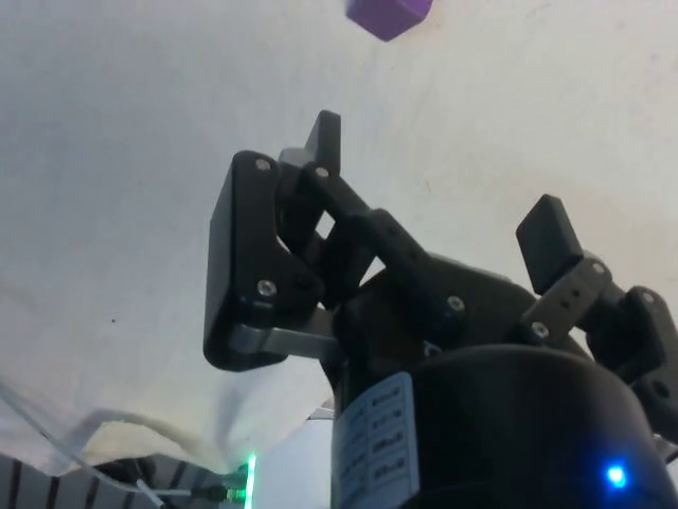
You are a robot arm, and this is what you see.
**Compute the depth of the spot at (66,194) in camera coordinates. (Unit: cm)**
Approximately 44.0 centimeters.

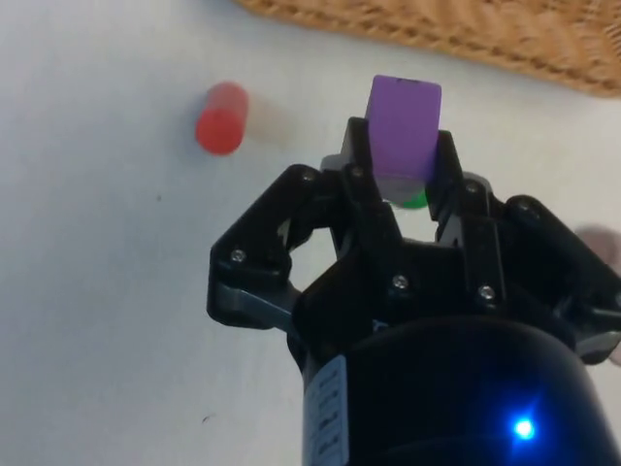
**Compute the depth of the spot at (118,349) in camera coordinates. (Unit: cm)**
Approximately 50.4 centimeters.

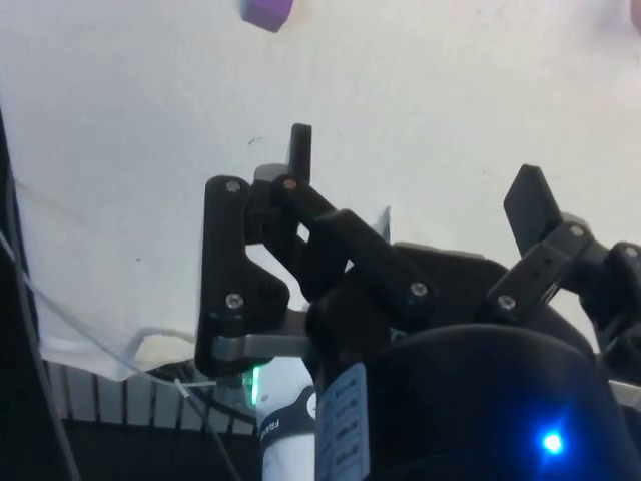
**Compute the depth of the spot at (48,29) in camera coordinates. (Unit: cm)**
Approximately 49.0 centimeters.

